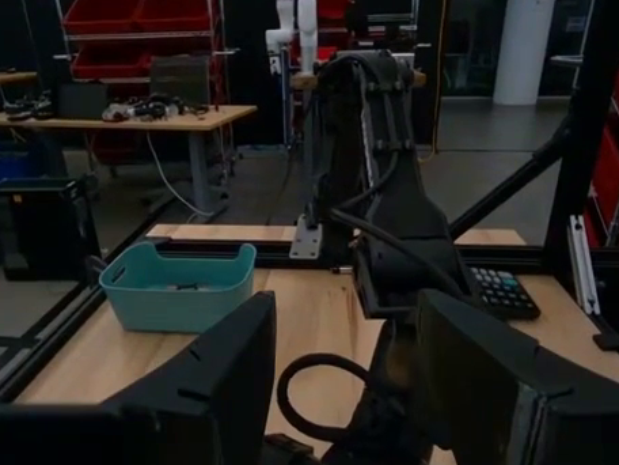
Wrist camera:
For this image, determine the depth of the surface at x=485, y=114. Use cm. 506.0 centimetres.
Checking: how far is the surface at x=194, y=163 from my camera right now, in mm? 2862 millimetres.
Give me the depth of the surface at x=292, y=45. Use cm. 252.2 centimetres.
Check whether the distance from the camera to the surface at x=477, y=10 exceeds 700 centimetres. No.
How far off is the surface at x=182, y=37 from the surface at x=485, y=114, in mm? 3465 millimetres.
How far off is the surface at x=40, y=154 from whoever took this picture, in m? 2.970 metres.
